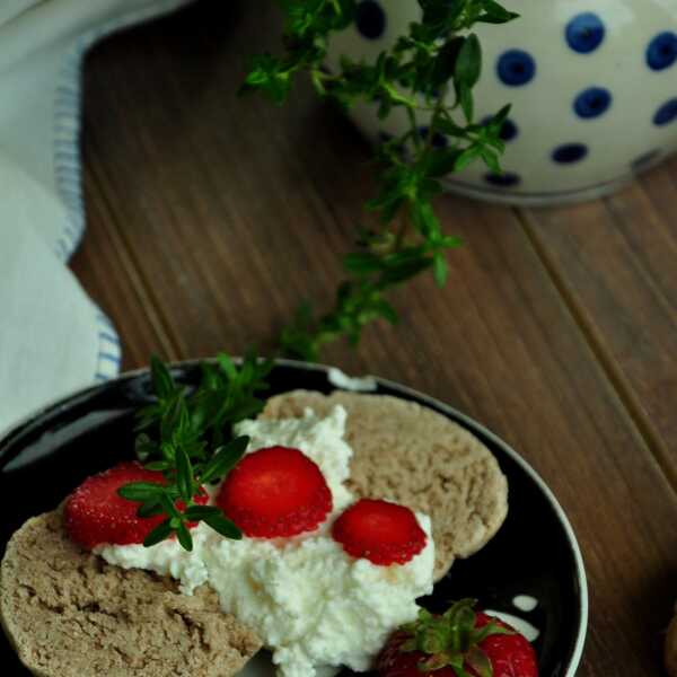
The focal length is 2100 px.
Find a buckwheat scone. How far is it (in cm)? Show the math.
Position in the image: (415, 465)
Edges: (293, 390), (501, 524)
Apparent span = √((501 − 293)² + (524 − 390)²) = 247 px
True span ≈ 6.2 cm
Depth = focal length × true span / apparent span = 2100 × 6.2 / 247 = 52.7 cm
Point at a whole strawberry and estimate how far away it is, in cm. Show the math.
Position in the image: (457, 647)
Edges: (384, 647), (533, 648)
Apparent span = √((533 − 384)² + (648 − 647)²) = 149 px
True span ≈ 3.4 cm
Depth = focal length × true span / apparent span = 2100 × 3.4 / 149 = 47.9 cm
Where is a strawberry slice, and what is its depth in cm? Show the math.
Position in the image: (112, 509)
Edges: (66, 522), (203, 489)
Apparent span = √((203 − 66)² + (522 − 489)²) = 141 px
True span ≈ 3.4 cm
Depth = focal length × true span / apparent span = 2100 × 3.4 / 141 = 50.6 cm
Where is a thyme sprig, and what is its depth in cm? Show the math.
Position in the image: (193, 442)
Edges: (152, 544), (227, 357)
Apparent span = √((227 − 152)² + (544 − 357)²) = 201 px
True span ≈ 4.9 cm
Depth = focal length × true span / apparent span = 2100 × 4.9 / 201 = 51.2 cm
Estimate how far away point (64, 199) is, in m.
0.593
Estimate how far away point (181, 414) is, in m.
0.501
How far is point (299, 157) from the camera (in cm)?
60.6
